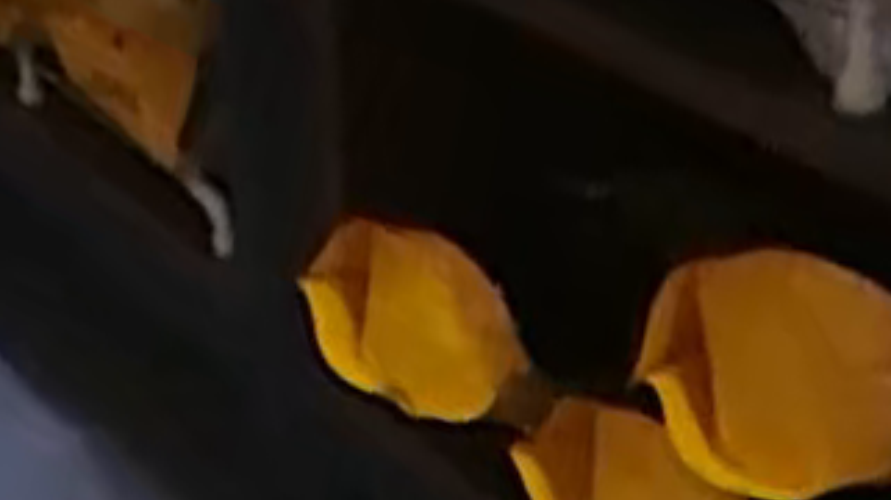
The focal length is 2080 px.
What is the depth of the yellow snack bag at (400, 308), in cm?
77.1
